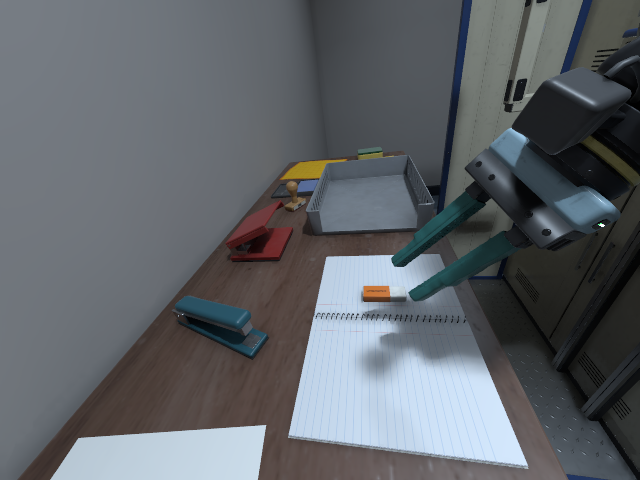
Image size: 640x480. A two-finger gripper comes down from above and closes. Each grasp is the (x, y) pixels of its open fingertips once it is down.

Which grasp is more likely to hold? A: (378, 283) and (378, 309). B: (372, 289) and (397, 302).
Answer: A

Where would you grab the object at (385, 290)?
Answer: [[358, 301], [410, 289]]

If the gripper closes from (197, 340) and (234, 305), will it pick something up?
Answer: Yes

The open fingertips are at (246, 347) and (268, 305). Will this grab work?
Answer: No

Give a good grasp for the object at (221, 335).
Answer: [[200, 342], [233, 303]]

